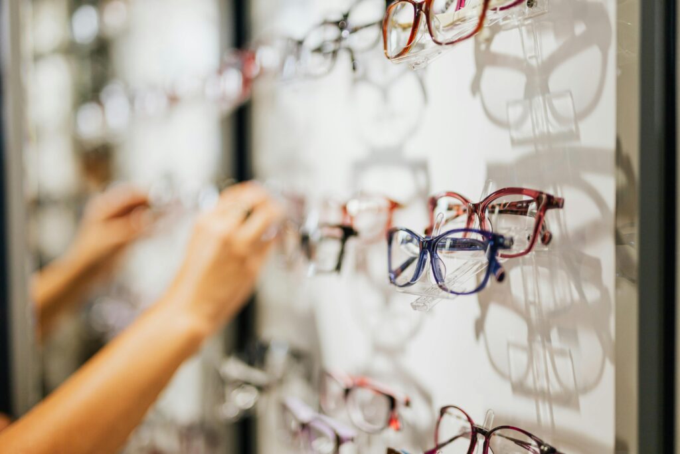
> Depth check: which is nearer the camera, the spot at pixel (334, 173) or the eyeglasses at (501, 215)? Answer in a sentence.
Looking at the spot at pixel (334, 173) and the eyeglasses at (501, 215), the camera sits closer to the eyeglasses at (501, 215).
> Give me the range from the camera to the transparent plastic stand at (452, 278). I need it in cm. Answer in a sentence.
The transparent plastic stand at (452, 278) sits 68 cm from the camera.
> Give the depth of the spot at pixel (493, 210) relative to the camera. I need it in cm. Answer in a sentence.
The camera sees the spot at pixel (493, 210) at a depth of 66 cm.
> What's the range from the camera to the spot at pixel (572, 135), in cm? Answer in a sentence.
The spot at pixel (572, 135) appears at a camera distance of 66 cm.
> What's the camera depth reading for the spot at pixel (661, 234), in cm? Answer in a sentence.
Looking through the camera, the spot at pixel (661, 234) is about 62 cm away.
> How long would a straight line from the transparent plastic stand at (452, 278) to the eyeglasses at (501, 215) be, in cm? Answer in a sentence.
The straight-line distance between the transparent plastic stand at (452, 278) and the eyeglasses at (501, 215) is 7 cm.
